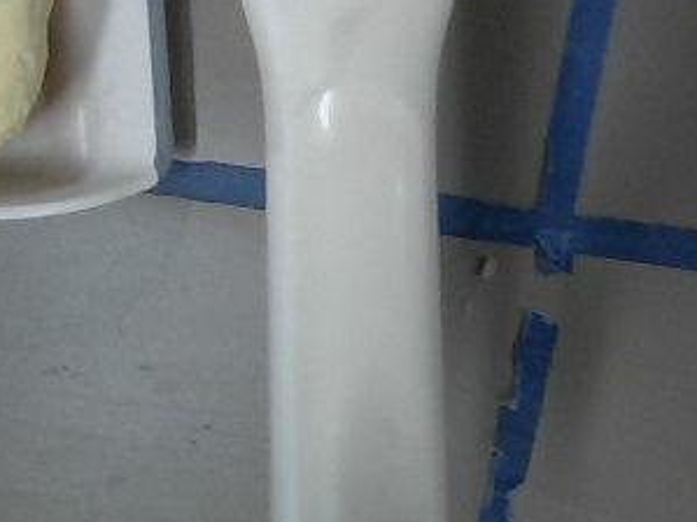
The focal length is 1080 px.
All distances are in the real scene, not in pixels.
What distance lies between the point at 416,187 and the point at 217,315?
5.60 inches

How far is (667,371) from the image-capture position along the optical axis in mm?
286

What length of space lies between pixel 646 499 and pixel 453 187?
99mm

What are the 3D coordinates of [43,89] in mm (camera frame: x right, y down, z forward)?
(-77, -43, 270)

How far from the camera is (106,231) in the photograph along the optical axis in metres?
0.278

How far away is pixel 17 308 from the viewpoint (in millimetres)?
282

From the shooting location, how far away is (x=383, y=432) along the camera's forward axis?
0.146m

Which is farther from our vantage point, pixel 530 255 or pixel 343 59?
pixel 530 255

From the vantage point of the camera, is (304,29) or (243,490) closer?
(304,29)

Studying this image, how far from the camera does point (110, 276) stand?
280 millimetres

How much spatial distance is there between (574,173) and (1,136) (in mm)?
141

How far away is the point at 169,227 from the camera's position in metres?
0.277

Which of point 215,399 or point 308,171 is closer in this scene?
point 308,171

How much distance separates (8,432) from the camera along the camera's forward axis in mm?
289

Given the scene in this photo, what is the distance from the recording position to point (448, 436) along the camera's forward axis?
29.0 centimetres

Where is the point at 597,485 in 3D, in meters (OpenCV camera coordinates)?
(0.066, 0.060, 0.293)

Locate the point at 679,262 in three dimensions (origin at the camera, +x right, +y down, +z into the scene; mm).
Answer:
(83, 0, 280)

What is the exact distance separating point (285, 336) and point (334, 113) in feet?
0.103

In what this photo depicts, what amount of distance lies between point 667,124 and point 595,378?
67 millimetres

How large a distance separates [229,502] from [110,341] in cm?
5.5

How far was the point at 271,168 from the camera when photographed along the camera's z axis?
15.3 centimetres
